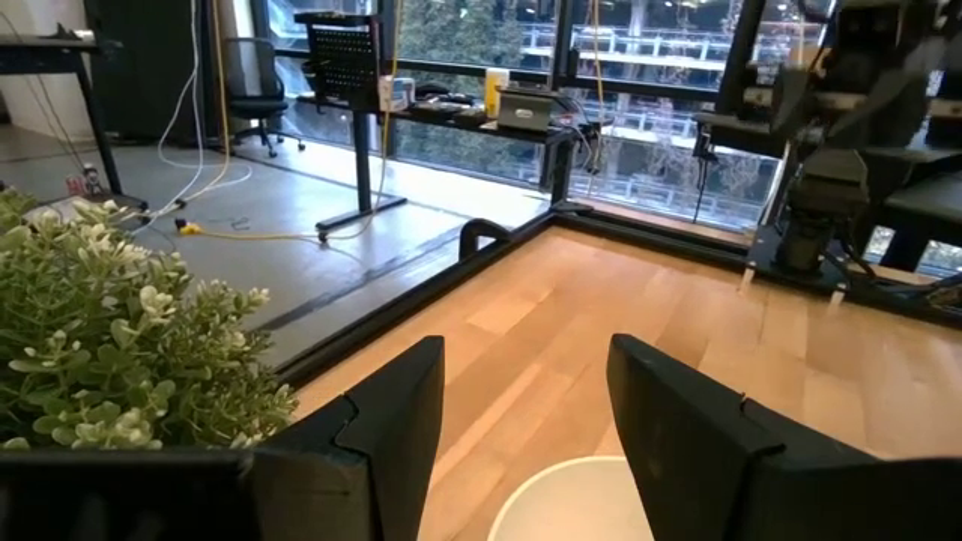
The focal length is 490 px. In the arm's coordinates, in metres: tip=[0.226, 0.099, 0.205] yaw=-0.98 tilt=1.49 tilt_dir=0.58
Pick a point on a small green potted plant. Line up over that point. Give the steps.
Small green potted plant: at (104, 346)
Spot straight below the gripper: below the image
Error right in the image ≈ -0.143 m
Error up in the image ≈ 0.054 m
Image right, in the arm's axes = (cos(yaw), sin(yaw)) = (cos(-0.98), sin(-0.98)) = (0.557, -0.830)
Image up, in the arm's axes = (-sin(yaw), cos(yaw)) = (0.830, 0.557)
Move = error right * image right + error up * image up = -0.143 * (0.557, -0.830) + 0.054 * (0.830, 0.557) = (-0.035, 0.149) m
Goal = tip + move = (0.226, 0.099) + (-0.035, 0.149) = (0.191, 0.248) m
Distance to move = sqrt((-0.035)^2 + 0.149^2) = 0.153 m
Lined up already (within 0.02 m)? 0.153 >= 0.02, so no
